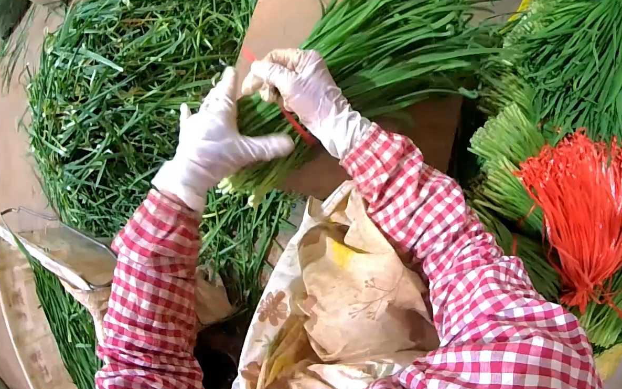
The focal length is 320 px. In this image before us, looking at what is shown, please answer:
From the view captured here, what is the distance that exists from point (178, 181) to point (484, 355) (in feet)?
0.928

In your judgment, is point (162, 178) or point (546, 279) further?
point (546, 279)

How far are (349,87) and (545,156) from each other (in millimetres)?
363

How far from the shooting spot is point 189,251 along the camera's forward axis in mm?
294

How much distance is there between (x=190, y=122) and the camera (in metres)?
0.343

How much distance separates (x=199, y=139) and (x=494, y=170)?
45.0 cm

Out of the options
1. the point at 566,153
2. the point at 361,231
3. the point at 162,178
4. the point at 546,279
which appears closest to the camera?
the point at 162,178

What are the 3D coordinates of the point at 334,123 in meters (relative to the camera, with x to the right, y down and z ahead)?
(0.022, -0.069, 0.305)

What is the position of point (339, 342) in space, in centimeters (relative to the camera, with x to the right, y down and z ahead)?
(2.2, 14.7, 29.4)

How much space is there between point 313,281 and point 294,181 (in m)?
0.165

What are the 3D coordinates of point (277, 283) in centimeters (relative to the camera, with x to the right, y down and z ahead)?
(-5.9, 14.6, 51.9)

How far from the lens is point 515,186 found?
46.6 centimetres

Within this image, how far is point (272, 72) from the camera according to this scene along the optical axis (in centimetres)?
29.8

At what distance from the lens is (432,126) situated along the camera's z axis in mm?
545

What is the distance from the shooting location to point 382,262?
30.1cm

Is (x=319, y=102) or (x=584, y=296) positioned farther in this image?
(x=584, y=296)

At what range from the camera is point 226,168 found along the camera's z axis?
12.60 inches

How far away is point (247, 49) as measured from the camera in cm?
47.0

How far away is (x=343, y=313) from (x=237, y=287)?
1.775 ft

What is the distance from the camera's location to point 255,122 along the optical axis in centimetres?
36.9

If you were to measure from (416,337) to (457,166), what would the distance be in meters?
0.405

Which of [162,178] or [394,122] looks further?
[394,122]

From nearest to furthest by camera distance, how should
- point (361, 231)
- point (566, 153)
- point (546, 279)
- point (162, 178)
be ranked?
point (162, 178) < point (361, 231) < point (566, 153) < point (546, 279)
